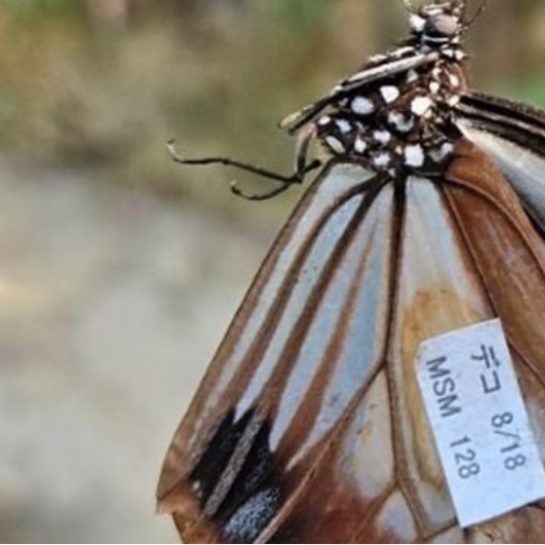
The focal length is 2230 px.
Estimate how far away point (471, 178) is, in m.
0.134
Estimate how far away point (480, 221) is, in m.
0.135
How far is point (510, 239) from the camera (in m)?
0.136
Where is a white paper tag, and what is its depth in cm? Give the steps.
Location: (479, 422)
Edges: (457, 332), (504, 512)
Apparent span = √((504 - 457)² + (512 - 332)²) = 186 px
Real span ≈ 1.1 cm
Distance from the camera = focal length × real span / apparent span = 2230 × 1.1 / 186 = 13.2 cm
